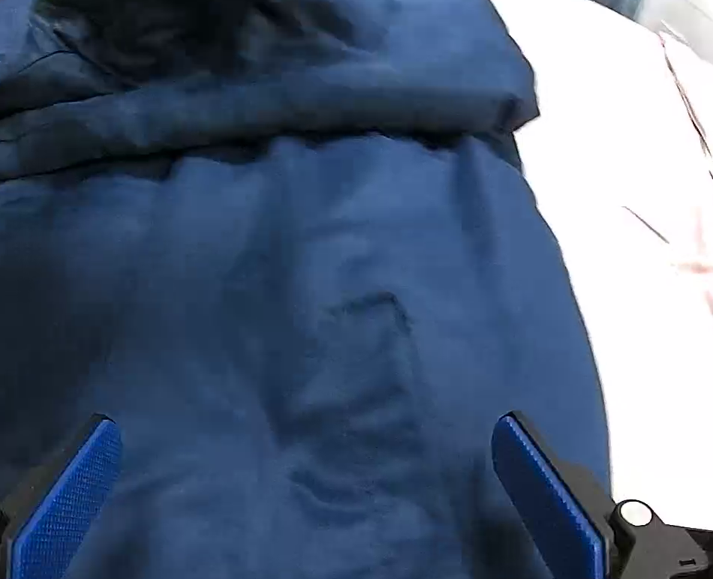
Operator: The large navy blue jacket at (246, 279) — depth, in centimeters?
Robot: It's roughly 18.3 centimeters from the lens.
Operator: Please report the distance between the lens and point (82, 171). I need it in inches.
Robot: Roughly 8.2 inches from the viewpoint.
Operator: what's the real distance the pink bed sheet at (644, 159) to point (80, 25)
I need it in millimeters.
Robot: ~383 millimeters
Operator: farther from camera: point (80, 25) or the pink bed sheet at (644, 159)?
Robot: The pink bed sheet at (644, 159) is the more distant one.
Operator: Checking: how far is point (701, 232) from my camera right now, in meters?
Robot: 0.260 meters from the camera.
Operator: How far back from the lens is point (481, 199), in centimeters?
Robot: I'd estimate 20.0 centimeters.
